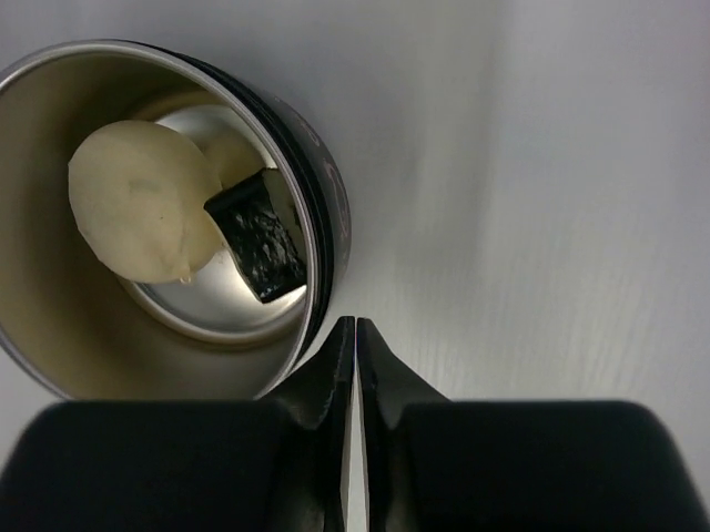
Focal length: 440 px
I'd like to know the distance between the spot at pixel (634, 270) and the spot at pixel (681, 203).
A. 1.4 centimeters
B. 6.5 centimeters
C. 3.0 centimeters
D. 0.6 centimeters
C.
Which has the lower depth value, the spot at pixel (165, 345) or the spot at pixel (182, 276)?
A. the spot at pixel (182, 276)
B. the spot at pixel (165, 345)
A.
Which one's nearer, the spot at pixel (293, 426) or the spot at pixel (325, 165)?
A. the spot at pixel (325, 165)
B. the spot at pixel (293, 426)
B.
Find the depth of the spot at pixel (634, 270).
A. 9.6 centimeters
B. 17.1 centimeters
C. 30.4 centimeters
B.
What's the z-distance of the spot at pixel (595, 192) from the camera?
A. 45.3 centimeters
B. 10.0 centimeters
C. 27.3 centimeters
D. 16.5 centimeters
D.
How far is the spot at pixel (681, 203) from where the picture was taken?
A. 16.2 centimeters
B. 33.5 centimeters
A.
